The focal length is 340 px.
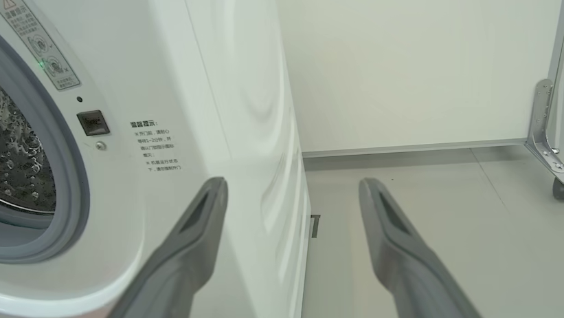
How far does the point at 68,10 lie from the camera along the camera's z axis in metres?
0.221

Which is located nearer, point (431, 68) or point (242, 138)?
point (242, 138)

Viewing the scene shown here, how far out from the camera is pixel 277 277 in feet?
1.490

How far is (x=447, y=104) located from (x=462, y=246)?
14.26 inches

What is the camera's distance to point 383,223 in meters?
0.090

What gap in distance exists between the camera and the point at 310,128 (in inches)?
37.41

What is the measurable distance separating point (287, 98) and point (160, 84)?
1.433ft

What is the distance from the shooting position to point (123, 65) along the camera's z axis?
23.3 centimetres

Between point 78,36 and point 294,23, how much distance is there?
26.14 inches

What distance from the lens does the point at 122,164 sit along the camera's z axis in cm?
29.5

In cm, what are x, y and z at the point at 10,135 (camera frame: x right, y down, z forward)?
(-48.5, -4.3, 58.4)

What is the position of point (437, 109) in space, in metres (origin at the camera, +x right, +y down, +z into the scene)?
(0.396, -0.126, 0.879)

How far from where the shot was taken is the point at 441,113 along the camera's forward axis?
2.900 feet

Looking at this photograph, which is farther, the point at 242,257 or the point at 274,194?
the point at 274,194

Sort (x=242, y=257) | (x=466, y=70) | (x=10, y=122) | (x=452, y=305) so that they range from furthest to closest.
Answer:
(x=466, y=70) → (x=10, y=122) → (x=242, y=257) → (x=452, y=305)

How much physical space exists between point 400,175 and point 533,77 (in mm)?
389

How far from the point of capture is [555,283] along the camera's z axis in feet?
1.934

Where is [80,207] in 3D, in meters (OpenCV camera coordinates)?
(-0.204, 0.048, 0.330)

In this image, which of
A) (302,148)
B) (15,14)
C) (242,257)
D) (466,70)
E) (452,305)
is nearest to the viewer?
(452,305)

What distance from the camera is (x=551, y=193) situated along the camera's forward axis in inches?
31.32

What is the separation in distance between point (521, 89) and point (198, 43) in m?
0.859

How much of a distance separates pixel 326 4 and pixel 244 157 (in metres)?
0.578

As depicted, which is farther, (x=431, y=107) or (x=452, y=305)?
(x=431, y=107)
